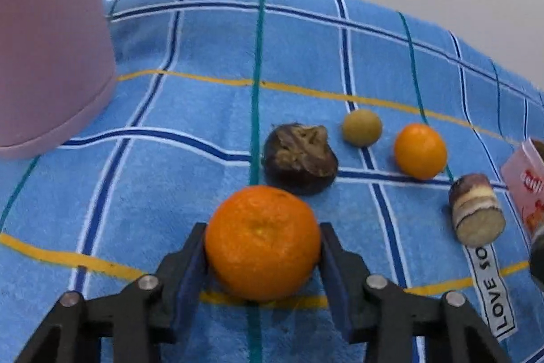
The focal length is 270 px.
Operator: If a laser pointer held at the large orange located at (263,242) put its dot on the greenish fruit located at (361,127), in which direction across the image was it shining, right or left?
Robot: right
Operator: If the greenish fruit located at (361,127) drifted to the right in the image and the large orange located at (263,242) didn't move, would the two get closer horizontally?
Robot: no
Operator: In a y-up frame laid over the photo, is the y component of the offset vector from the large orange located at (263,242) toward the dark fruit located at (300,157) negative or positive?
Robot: positive
